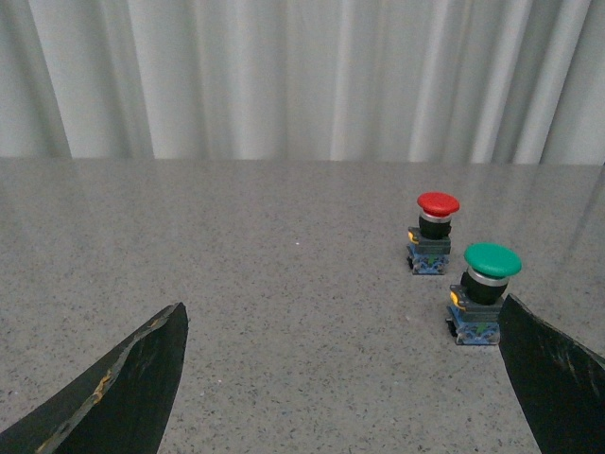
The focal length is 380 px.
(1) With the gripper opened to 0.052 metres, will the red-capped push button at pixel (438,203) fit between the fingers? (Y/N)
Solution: Y
